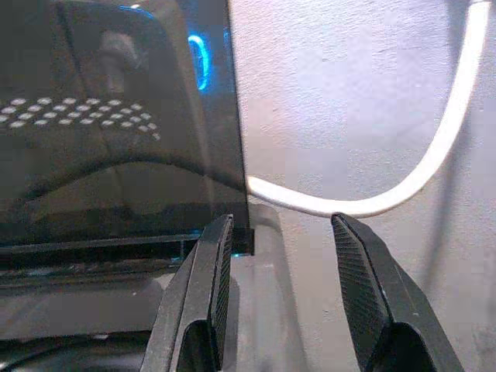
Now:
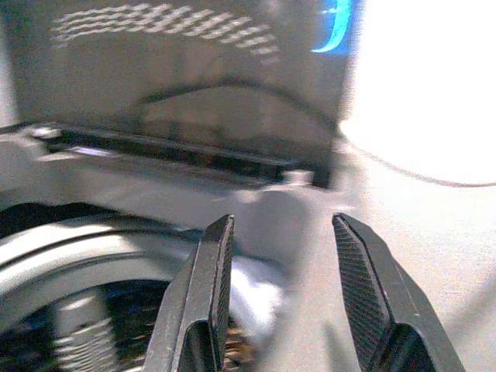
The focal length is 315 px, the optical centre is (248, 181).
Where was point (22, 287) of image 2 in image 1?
out of view
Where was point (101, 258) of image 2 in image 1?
out of view
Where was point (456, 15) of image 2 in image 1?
[297, 81]
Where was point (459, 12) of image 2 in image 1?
[298, 79]
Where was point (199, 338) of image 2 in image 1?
on the gripper
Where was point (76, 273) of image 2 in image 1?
out of view
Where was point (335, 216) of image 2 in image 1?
on the gripper
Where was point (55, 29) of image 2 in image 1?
out of view
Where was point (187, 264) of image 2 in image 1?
on the gripper
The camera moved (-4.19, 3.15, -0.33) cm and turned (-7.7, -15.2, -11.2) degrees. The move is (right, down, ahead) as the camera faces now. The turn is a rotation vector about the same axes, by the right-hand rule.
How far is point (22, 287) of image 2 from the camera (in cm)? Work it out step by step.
Same point in image 1: out of view, so can't triangulate
Depth by eye ≈ 39.1 cm
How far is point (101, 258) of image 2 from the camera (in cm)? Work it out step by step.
Same point in image 1: out of view, so can't triangulate
Depth by eye ≈ 44.1 cm
